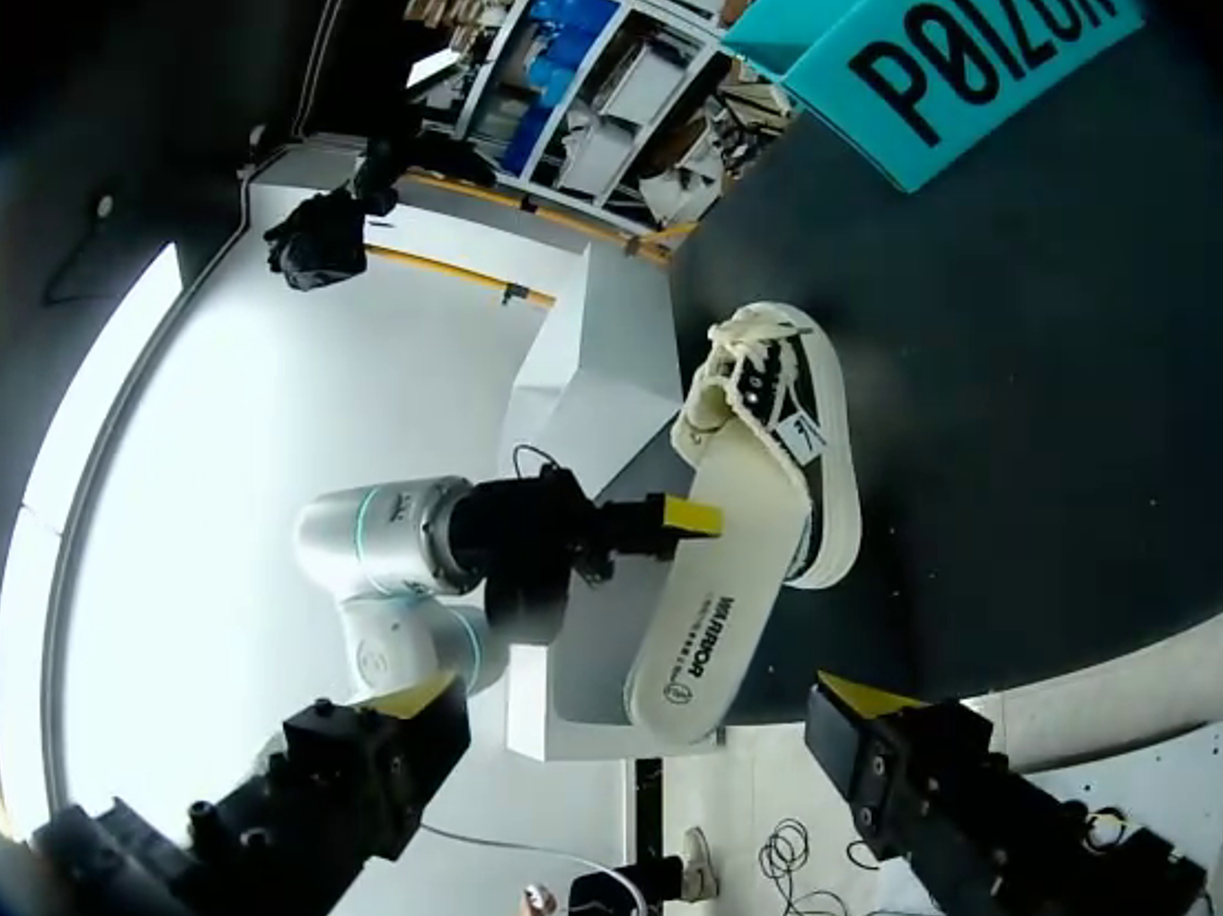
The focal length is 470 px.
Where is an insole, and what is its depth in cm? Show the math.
Location: (722, 585)
Endpoints: (670, 571), (771, 605)
Size in the image = √((771 − 670)² + (605 − 571)²) = 107 px
Actual size ≈ 6.7 cm
Distance = focal length × actual size ÷ size in the image = 470 × 6.7 ÷ 107 = 29.4 cm
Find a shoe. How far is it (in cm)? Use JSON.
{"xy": [697, 872], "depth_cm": 120.9}
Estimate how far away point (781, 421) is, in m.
0.303
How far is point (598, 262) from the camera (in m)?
0.598
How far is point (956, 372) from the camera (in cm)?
24.4
